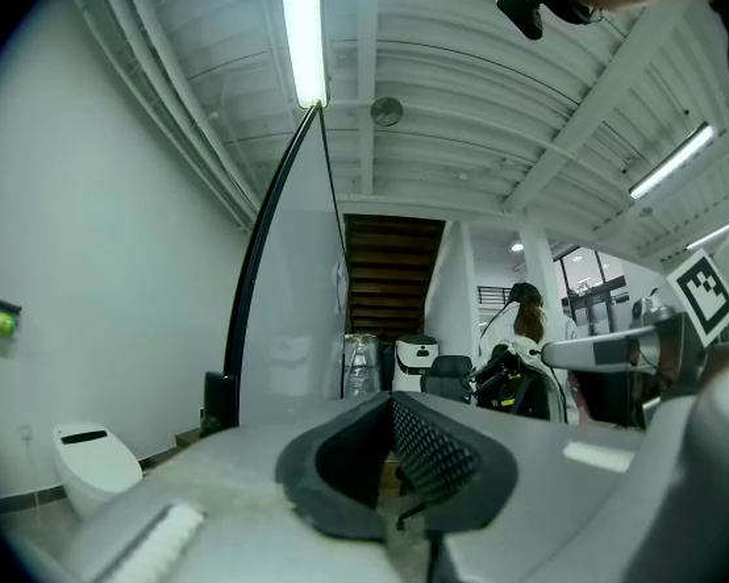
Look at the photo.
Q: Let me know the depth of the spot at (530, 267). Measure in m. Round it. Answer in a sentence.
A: The camera is separated from the spot at (530, 267) by 1.8 m.
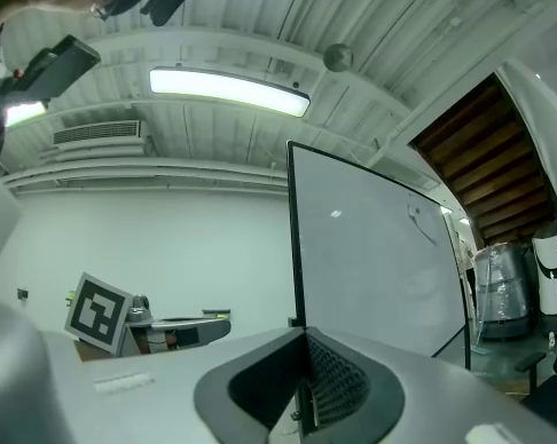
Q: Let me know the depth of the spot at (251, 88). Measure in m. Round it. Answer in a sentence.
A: The camera is separated from the spot at (251, 88) by 1.1 m.
